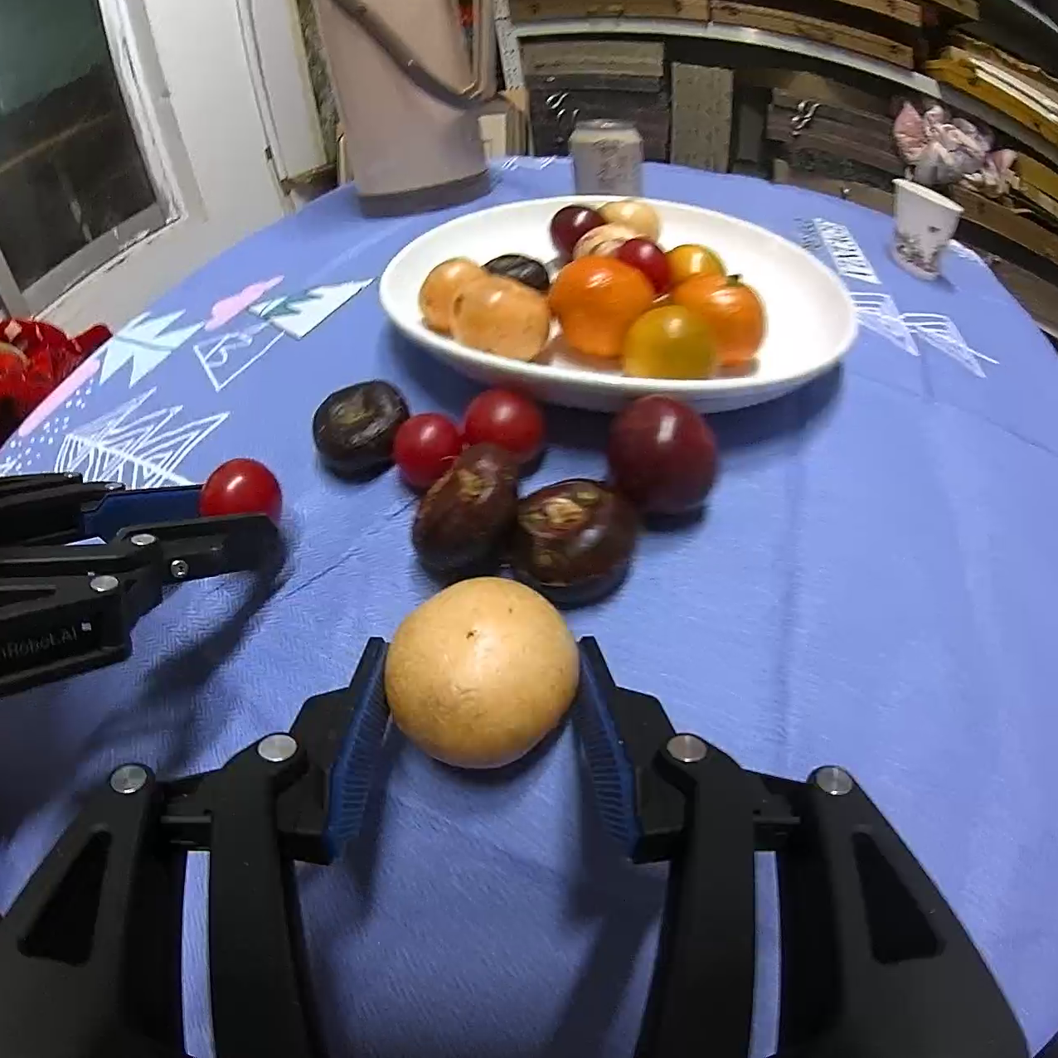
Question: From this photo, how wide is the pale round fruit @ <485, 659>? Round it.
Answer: approximately 4 cm

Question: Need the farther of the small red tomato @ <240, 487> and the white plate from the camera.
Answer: the white plate

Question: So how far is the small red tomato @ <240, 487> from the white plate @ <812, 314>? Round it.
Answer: approximately 29 cm

